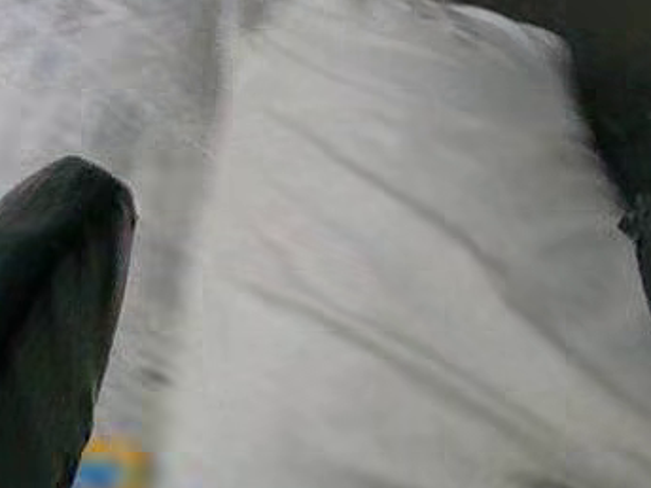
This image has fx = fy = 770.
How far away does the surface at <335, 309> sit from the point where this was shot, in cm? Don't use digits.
forty-two centimetres
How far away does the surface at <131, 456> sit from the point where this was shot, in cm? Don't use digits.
fifty centimetres
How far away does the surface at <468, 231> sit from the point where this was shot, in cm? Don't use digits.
forty-five centimetres
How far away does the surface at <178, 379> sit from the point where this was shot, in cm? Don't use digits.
forty-five centimetres
